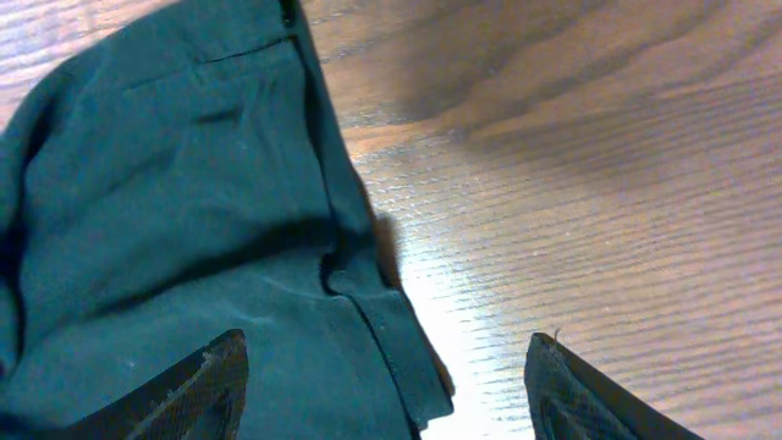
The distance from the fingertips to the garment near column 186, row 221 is 14 cm.
